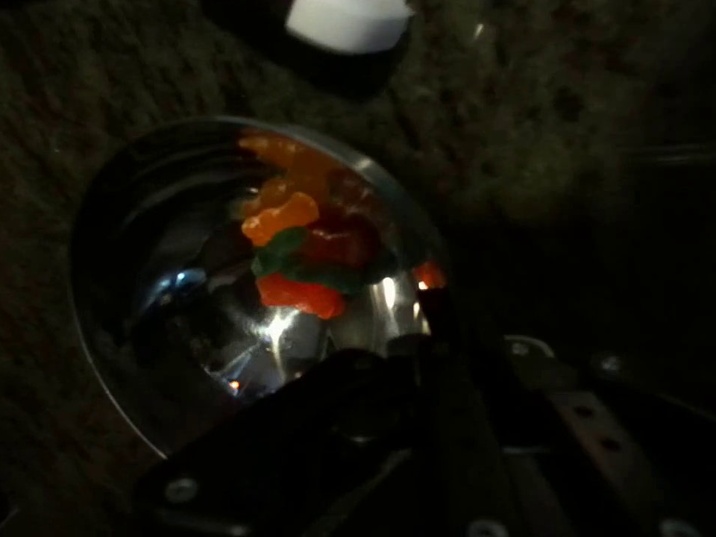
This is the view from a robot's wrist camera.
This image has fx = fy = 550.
**Estimate the distance that separates the point at (7, 288) and the point at (63, 210). [m]**
0.101 meters.

**Guess how far the point at (516, 52) is from the lens. [m]**
0.209 meters.

**How far is the point at (206, 75) located from the point at (516, 52) (m)?**
0.139 meters.

**How far off is the point at (40, 352) from whoever took this picture (m)?**
0.405 meters.

